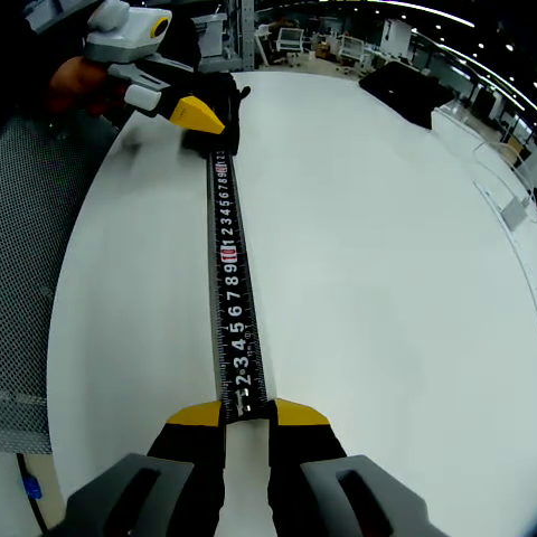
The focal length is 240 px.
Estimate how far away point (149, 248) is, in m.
0.172
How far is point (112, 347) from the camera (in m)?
0.138
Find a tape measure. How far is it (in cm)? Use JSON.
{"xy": [237, 346], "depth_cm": 11.9}
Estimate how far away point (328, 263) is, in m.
0.165
